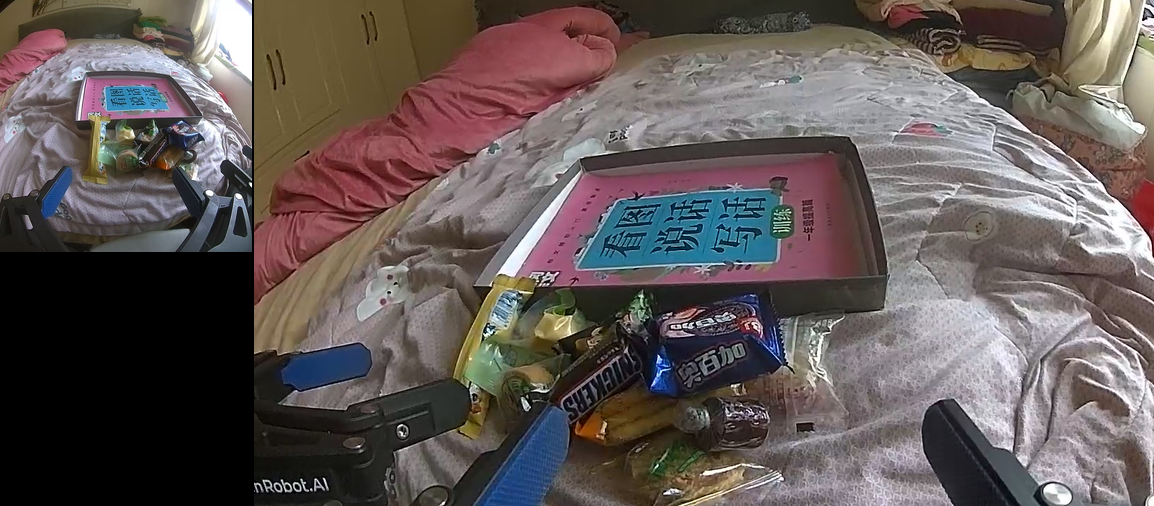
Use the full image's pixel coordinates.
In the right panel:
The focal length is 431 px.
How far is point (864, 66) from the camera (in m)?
0.874
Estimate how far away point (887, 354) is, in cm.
23.6
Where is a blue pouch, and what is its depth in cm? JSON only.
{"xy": [714, 348], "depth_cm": 19.4}
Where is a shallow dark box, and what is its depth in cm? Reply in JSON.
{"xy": [876, 237], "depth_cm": 29.1}
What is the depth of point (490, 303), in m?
0.251
